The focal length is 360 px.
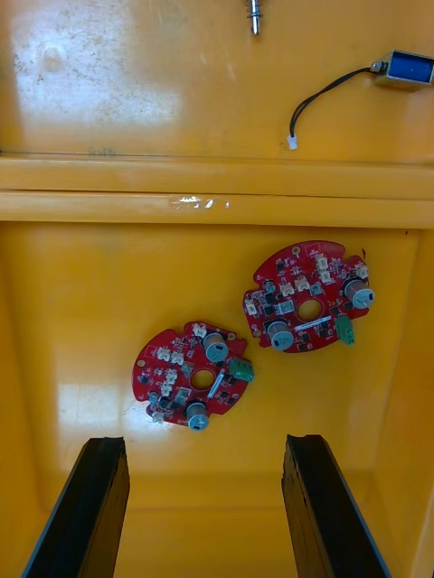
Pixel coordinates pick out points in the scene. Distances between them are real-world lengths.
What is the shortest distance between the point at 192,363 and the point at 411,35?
26.1cm

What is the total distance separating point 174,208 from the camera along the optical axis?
182 mm

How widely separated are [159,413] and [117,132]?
210 mm

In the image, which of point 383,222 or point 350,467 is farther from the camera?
point 350,467

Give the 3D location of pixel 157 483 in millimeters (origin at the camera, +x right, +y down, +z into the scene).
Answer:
(-46, 183, 317)

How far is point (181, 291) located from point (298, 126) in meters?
0.14

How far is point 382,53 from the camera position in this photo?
221 millimetres

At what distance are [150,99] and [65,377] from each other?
21.6cm

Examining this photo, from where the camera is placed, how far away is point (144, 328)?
0.27 metres

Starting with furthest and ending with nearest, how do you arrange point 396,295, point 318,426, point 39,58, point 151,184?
point 318,426
point 396,295
point 39,58
point 151,184

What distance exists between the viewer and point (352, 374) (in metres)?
0.29

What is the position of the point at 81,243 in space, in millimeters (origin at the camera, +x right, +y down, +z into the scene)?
(-89, -26, 251)

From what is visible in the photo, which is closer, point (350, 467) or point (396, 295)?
point (396, 295)

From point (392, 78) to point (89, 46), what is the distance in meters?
0.19

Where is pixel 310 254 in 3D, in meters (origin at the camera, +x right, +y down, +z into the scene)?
(0.070, -0.018, 0.242)

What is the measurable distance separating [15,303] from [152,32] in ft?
0.68

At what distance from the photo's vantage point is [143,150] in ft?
0.77

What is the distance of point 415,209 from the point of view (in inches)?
7.29

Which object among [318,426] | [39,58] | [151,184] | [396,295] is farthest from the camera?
[318,426]

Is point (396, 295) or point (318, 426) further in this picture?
point (318, 426)

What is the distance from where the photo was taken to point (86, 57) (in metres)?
0.22

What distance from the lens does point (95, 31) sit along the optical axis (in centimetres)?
21.4

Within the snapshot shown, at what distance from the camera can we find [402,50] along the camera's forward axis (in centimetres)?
22.1
